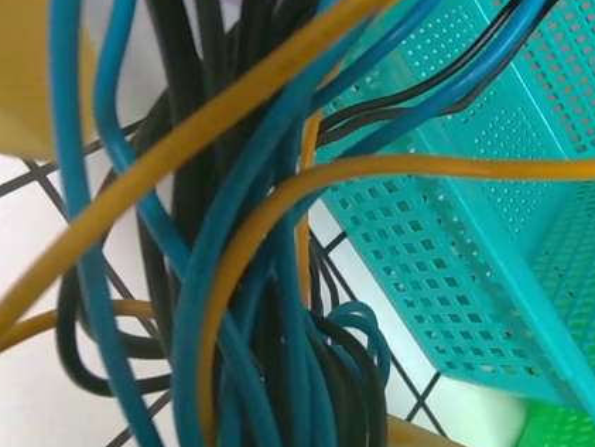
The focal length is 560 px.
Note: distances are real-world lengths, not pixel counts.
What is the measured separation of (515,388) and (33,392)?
21.2 cm

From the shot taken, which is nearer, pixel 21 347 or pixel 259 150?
pixel 259 150

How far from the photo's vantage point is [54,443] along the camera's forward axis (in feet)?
0.630

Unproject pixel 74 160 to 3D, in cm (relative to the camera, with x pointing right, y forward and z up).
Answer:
(-2.5, 6.3, 0.7)

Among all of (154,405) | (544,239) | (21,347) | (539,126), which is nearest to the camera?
(21,347)

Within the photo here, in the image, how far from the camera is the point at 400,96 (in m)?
0.203

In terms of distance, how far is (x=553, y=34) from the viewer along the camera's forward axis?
456mm

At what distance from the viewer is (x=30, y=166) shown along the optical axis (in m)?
0.215

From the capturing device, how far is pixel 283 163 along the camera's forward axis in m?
0.063

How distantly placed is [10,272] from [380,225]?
15.9 cm

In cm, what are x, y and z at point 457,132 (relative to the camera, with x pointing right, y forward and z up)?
(11.6, 40.2, 6.6)

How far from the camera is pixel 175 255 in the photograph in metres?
0.061

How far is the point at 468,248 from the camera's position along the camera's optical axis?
0.227m

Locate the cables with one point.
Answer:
[274, 246]

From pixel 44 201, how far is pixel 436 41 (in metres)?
0.314

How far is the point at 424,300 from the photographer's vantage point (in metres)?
0.282

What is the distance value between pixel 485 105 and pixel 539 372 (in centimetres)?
25.5

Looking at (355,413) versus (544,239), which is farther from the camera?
(544,239)
